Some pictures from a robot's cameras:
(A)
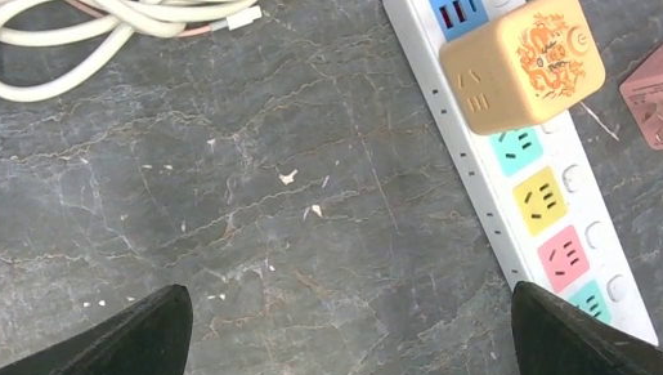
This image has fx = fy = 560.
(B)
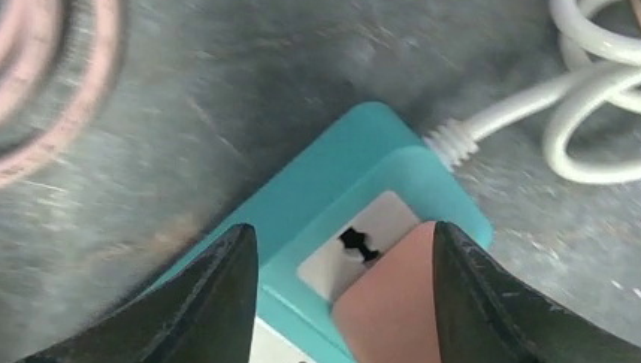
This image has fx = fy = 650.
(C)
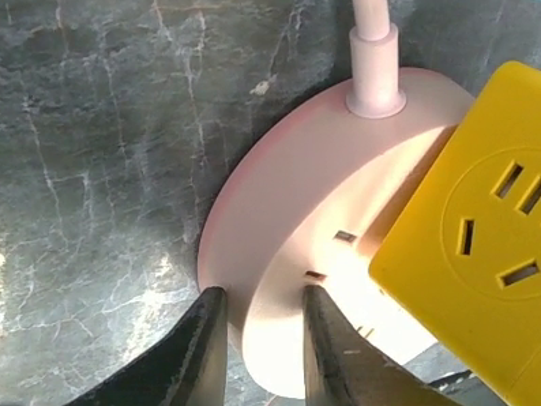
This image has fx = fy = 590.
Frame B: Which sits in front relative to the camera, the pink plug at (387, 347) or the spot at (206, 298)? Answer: the spot at (206, 298)
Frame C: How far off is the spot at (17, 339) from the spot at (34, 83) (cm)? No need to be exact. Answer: 7 centimeters
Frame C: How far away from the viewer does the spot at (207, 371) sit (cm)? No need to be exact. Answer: 10 centimeters
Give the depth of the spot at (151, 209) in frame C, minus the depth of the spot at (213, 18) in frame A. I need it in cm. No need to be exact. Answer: -15 centimeters
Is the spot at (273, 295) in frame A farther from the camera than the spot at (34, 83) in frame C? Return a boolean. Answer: true
